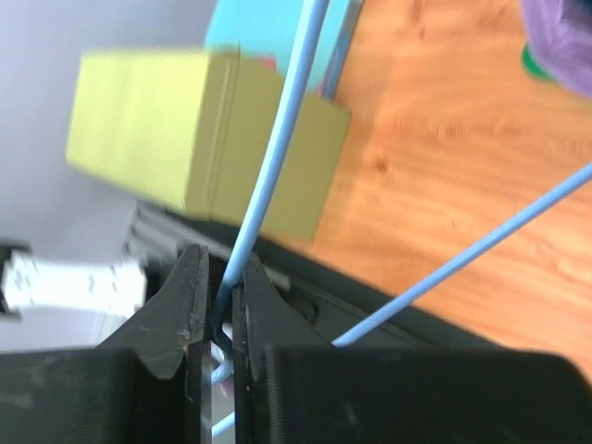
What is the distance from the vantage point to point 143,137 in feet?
1.668

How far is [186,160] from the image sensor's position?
17.82 inches

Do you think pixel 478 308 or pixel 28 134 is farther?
pixel 28 134

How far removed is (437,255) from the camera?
1.618 ft

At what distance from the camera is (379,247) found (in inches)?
21.00

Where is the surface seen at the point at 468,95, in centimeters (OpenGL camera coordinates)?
(15.8, 11.7, -50.4)

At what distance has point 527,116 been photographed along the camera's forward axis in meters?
0.465

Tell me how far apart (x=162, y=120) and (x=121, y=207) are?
1.236ft

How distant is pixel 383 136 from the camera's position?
555mm

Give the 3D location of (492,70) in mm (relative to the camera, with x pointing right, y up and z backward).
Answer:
(176, 137, -494)

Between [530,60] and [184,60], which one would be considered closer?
[530,60]

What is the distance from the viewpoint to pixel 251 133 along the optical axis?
0.488 m

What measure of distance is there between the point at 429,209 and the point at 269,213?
0.503ft

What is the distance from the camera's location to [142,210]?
832 millimetres

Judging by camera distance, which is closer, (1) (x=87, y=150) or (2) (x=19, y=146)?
(1) (x=87, y=150)

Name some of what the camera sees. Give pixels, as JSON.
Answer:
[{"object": "blue hanger", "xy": [298, 89]}]

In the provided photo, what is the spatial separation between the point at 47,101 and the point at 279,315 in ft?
2.329

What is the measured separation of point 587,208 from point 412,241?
0.471 feet
